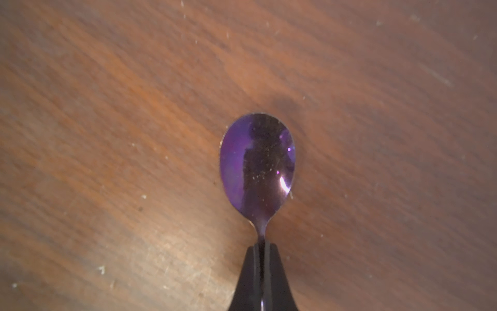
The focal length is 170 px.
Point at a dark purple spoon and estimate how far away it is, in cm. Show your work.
Pixel: (257, 147)
Edge pixels: (221, 176), (293, 176)
Span in pixels = 293 - 221 = 72 px
Actual span ≈ 3.8 cm
Distance from the camera = focal length * actual span / span in pixels = 170 * 3.8 / 72 = 9.0 cm
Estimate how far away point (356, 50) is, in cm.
9.8
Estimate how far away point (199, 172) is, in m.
0.10
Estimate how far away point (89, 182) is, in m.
0.11
